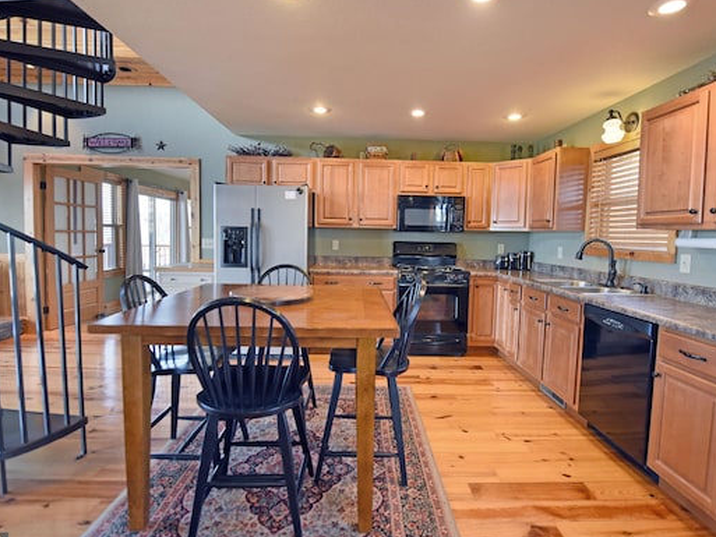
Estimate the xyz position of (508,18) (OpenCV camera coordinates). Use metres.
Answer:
(0.77, -1.27, 2.01)

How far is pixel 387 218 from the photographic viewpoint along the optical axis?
4.43 metres

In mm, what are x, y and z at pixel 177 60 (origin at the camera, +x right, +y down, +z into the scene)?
(-1183, -1370, 2652)

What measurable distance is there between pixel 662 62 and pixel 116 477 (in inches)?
155

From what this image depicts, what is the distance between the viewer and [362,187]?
4392mm

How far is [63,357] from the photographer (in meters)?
2.13

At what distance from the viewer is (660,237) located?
2.71 m

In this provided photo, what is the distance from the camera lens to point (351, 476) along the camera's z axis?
2097mm

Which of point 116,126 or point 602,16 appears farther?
point 116,126

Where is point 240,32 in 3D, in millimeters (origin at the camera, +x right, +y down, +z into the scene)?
(-660, -1332, 2263)

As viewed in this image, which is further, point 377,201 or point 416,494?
point 377,201

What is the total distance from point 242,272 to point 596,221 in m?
3.30

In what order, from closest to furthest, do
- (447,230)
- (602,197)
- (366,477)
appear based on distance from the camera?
(366,477), (602,197), (447,230)

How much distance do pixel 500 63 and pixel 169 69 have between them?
223cm

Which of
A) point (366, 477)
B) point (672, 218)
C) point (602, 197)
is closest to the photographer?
point (366, 477)

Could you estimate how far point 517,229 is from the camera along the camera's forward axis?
13.7 ft

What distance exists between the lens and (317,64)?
266 cm

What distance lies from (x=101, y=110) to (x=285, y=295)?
2002 millimetres

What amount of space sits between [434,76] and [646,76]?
1.44 m

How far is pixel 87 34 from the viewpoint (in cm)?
287

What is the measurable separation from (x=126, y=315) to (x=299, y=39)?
1760 mm

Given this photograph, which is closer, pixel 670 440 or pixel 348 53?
pixel 670 440

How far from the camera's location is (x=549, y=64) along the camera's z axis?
2.55 metres
